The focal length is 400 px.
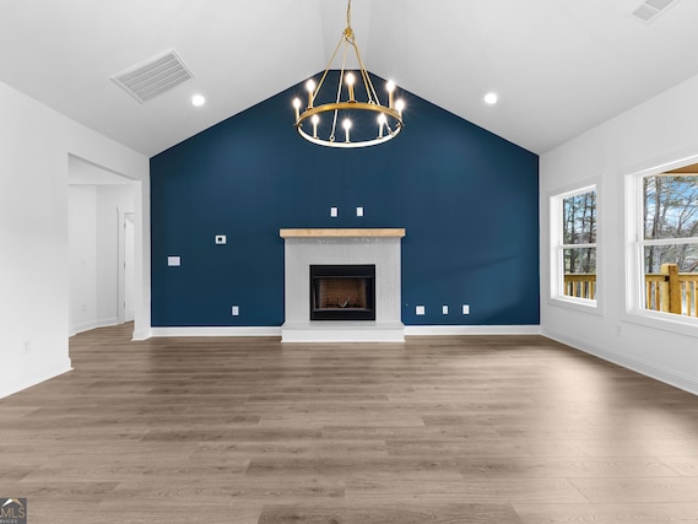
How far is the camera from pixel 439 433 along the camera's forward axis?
8.41 feet

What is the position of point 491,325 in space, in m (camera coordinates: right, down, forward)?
(2.08, 0.94, 5.98)

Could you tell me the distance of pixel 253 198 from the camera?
19.4 feet

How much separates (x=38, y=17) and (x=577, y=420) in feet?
15.6

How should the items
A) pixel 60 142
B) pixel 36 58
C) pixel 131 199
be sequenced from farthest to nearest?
pixel 131 199 > pixel 60 142 > pixel 36 58

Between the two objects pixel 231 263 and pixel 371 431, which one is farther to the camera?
pixel 231 263

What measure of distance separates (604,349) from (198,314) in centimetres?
525

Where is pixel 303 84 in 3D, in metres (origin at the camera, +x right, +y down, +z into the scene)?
(-0.68, -2.66, 6.03)

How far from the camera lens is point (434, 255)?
5.99 m

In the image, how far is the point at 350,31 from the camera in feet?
10.8

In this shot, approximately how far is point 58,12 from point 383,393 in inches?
150

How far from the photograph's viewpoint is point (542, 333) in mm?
5957

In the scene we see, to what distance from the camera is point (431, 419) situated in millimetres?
2805

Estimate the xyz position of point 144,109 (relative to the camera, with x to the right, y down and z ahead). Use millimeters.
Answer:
(-2347, -1741, 4583)

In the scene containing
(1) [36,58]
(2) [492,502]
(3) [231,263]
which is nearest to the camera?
(2) [492,502]

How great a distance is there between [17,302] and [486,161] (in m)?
5.82

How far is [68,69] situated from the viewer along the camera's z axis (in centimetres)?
346

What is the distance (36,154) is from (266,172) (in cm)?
285

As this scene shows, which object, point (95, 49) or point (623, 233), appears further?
point (623, 233)

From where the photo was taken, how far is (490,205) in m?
6.01

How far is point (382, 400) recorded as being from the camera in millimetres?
3178

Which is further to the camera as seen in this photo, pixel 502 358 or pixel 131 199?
pixel 131 199

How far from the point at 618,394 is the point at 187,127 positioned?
5765 mm
